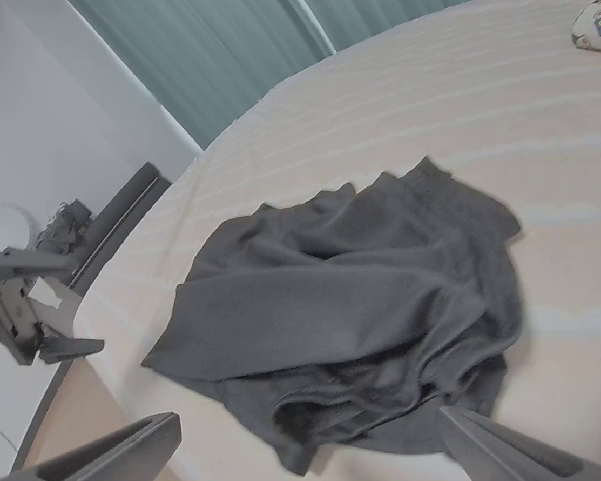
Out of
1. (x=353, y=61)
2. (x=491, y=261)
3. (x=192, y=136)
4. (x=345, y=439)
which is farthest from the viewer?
(x=192, y=136)

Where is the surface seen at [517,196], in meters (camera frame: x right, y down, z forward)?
(0.152, -0.035, 0.168)

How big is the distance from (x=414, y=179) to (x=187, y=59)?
230.7 centimetres

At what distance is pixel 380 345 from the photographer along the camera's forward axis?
0.12 metres

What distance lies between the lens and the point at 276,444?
12.6 centimetres

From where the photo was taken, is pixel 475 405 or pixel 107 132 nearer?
pixel 475 405

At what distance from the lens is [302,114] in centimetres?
62.9

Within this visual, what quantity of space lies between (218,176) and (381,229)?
548 millimetres

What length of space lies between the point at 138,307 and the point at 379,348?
0.41m

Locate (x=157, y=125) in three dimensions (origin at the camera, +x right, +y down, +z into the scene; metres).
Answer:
(-1.230, -1.023, 2.229)

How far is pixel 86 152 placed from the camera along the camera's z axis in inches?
75.90

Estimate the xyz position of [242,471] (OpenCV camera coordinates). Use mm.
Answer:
(-36, 140, 136)

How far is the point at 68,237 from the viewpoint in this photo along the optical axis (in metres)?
1.68

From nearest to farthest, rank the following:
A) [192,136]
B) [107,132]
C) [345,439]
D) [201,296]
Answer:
1. [345,439]
2. [201,296]
3. [107,132]
4. [192,136]

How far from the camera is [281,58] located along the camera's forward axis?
5.442 feet

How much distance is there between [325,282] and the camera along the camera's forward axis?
0.16 meters

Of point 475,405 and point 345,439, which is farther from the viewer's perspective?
point 345,439

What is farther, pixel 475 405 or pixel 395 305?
pixel 395 305

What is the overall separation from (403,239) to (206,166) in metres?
0.80

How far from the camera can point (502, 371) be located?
9.9 cm

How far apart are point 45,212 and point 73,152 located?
524 mm

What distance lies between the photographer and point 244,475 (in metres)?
0.13

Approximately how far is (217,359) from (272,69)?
6.506 ft
